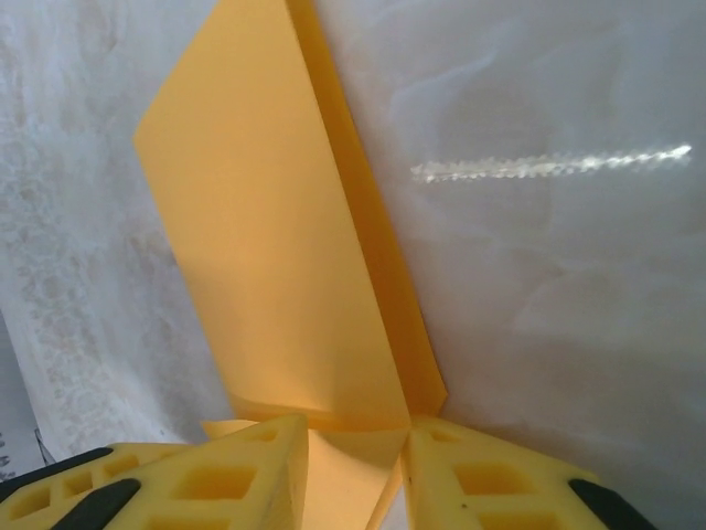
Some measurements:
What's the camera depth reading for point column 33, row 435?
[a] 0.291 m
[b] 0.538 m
b

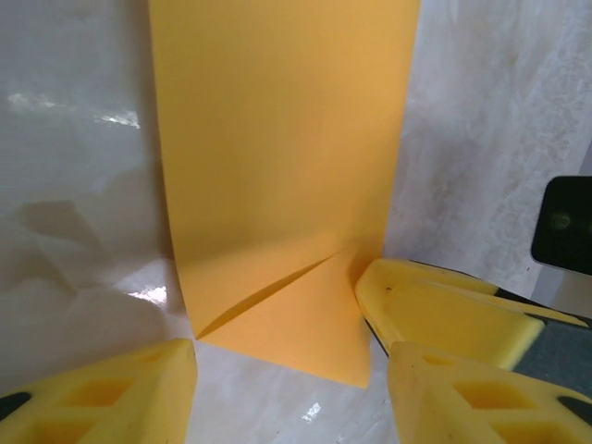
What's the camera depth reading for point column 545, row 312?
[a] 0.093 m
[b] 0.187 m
a

